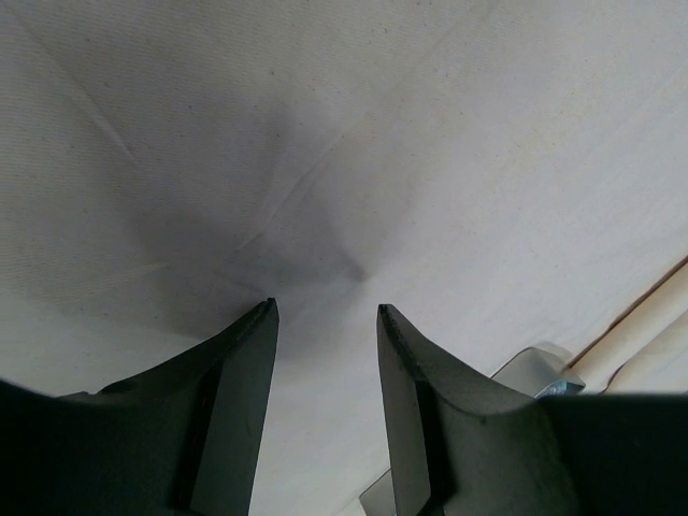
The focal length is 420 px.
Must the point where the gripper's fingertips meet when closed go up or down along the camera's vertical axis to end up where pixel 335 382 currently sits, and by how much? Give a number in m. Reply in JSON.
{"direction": "down", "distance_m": 0.044}

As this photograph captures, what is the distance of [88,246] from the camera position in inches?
4.38

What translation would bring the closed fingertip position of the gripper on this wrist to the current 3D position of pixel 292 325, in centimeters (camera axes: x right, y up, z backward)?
(-1.4, -0.8, -2.0)

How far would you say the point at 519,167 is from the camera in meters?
0.17

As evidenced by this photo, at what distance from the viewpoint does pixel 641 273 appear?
310mm

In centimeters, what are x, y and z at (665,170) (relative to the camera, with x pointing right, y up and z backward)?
(17.5, 4.9, -22.4)

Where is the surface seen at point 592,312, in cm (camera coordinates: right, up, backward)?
(19.0, -3.9, -31.6)

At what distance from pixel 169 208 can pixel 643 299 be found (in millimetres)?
390

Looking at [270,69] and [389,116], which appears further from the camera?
[389,116]

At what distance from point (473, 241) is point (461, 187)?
0.115ft

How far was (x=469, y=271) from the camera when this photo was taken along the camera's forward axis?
0.662 feet

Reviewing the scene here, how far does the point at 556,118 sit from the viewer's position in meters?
0.16

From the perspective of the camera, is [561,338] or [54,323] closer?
[54,323]

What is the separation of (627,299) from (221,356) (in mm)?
351

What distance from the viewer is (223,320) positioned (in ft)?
0.50

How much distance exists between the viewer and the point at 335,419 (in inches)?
9.43

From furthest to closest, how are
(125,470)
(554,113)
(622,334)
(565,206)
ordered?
1. (622,334)
2. (565,206)
3. (554,113)
4. (125,470)

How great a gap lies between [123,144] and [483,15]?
0.10 m

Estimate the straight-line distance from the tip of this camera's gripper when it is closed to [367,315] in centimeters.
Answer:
4.2

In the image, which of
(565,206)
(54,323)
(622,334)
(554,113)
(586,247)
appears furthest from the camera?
(622,334)

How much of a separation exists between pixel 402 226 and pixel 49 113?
113mm

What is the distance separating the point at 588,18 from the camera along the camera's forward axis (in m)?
0.14

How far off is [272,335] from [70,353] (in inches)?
2.48

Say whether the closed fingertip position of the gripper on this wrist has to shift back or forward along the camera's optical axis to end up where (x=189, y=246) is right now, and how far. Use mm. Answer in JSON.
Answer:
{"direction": "back", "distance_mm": 24}

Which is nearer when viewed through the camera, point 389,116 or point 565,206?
point 389,116

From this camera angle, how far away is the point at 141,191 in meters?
0.11

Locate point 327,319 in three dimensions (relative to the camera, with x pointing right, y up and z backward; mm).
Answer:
(-6, -25, -177)
